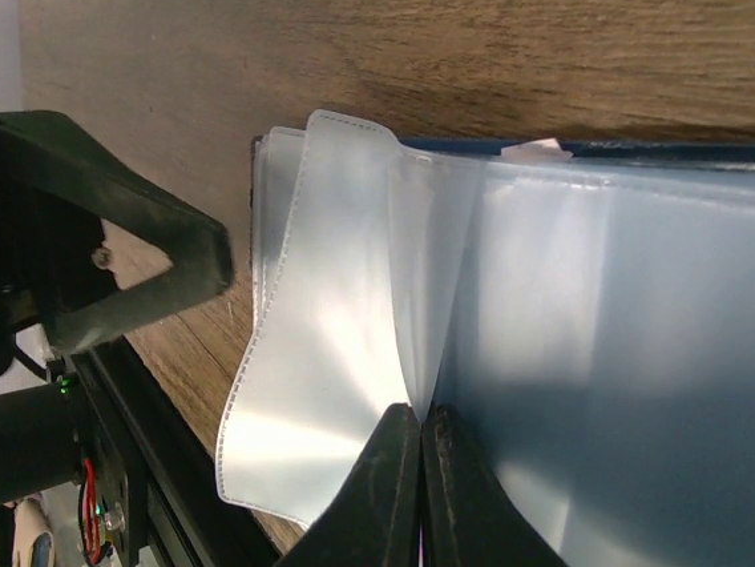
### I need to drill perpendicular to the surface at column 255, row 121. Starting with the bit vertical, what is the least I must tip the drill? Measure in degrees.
roughly 0°

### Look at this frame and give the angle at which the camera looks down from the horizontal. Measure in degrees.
roughly 40°

